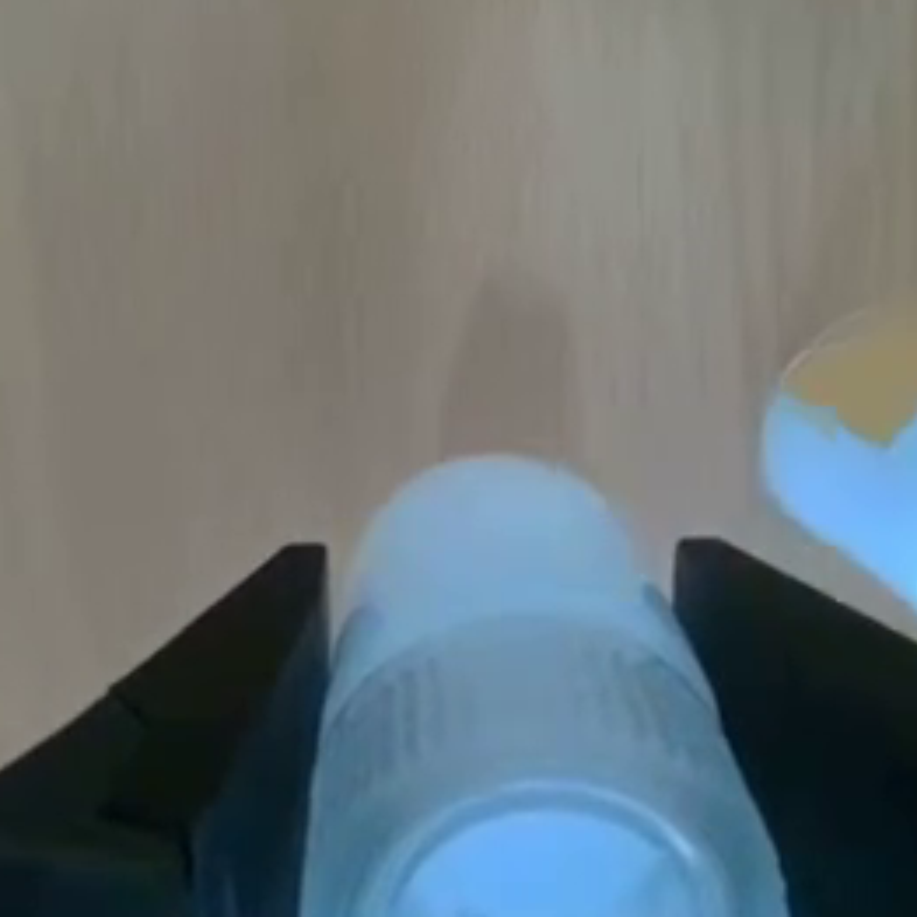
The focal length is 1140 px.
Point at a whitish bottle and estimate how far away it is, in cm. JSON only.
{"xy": [516, 806], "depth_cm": 6.7}
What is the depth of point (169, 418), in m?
0.157
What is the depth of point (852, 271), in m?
0.161
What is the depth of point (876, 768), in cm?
6.8
